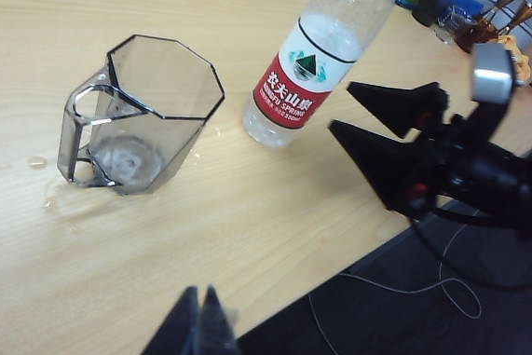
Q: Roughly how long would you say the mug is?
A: 12.9 cm
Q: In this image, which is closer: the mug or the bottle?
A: The mug
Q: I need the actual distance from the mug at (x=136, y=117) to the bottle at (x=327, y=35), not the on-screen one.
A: 16.4 cm
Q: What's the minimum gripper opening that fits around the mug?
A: 8.8 cm
